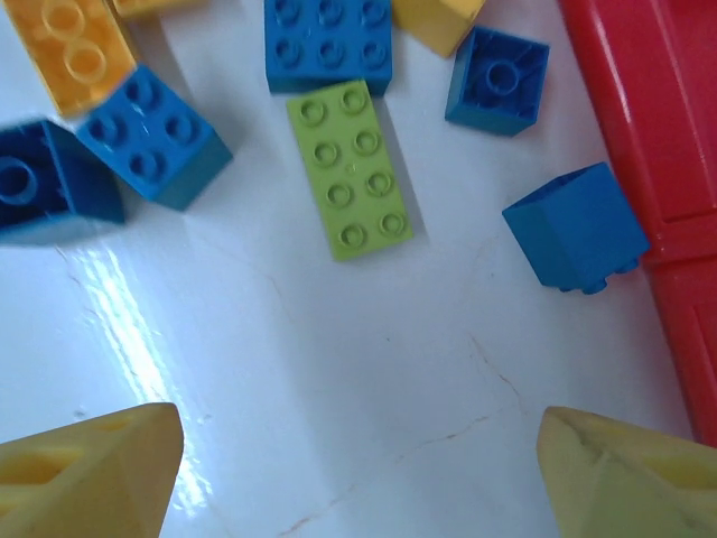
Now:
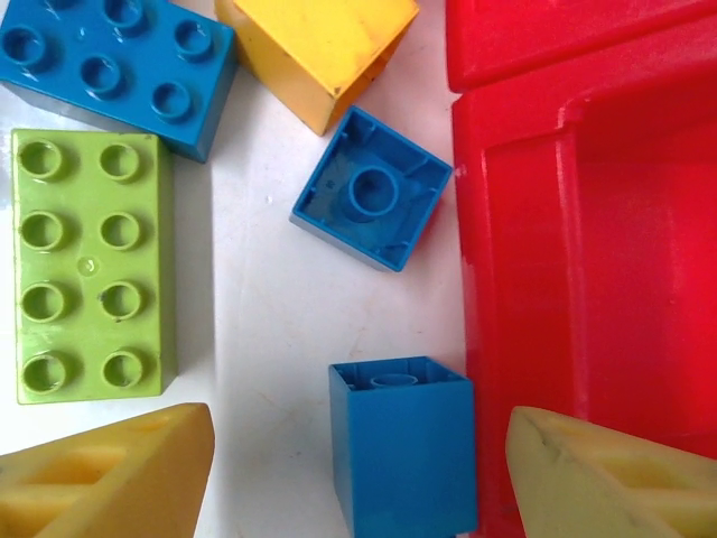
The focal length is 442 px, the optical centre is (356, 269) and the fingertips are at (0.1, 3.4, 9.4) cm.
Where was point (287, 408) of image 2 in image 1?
[476, 247]
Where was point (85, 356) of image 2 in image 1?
[367, 223]
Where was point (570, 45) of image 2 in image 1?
out of view
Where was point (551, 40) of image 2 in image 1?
out of view
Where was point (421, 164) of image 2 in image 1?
[526, 51]
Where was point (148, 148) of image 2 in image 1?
[364, 89]
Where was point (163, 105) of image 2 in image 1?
[368, 58]
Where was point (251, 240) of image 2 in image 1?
[421, 143]
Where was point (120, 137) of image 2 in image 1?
[348, 86]
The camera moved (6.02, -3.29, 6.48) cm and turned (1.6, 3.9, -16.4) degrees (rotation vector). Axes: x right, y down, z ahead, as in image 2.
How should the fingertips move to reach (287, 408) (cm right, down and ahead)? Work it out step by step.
Match in image 1: (476, 247)
Lens distortion: small
Corrected for the turn = (476, 247) rotated by (-1.6, -3.9, 16.4) degrees = (444, 289)
Shift in x = 444 - 287 = 157 px
Pixels from centre = 444 - 356 = 88 px
Depth = (focal length * move right - pixels from centre * move ahead) / shift = (442 * 6.02 - 88 * 6.48) / 157 = (2660.84 - 570.24) / 157 = 2090.6 / 157 = 13.3 cm
Right of the camera = (x - centre x) * depth / focal length = (287 - 356) * 13.3 / 442 = -2.1 cm
Down from the camera = (y - centre y) * depth / focal length = (408 - 269) * 13.3 / 442 = 4.2 cm
From the fingertips = (right, down, depth) - fingertips = (-2.1, 4.2, 13.3) - (0.1, 3.4, 9.4) = (-2.2, 0.8, 3.9) cm
Between the fingers? no
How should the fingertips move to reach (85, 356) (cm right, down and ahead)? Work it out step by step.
Match in image 1: (367, 223)
Lens distortion: small
Corrected for the turn = (367, 223) rotated by (-1.6, -3.9, 16.4) degrees = (348, 236)
Shift in x = 348 - 85 = 263 px
Pixels from centre = 348 - 356 = -8 px
Depth = (focal length * move right - pixels from centre * move ahead) / shift = (442 * 6.02 - (-8) * 6.48) / 263 = (2660.84 - (-51.84)) / 263 = 2712.68 / 263 = 10.3 cm
Right of the camera = (x - centre x) * depth / focal length = (85 - 356) * 10.3 / 442 = -6.3 cm
Down from the camera = (y - centre y) * depth / focal length = (356 - 269) * 10.3 / 442 = 2.0 cm
From the fingertips = (right, down, depth) - fingertips = (-6.3, 2.0, 10.3) - (0.1, 3.4, 9.4) = (-6.4, -1.4, 0.9) cm
Between the fingers? no
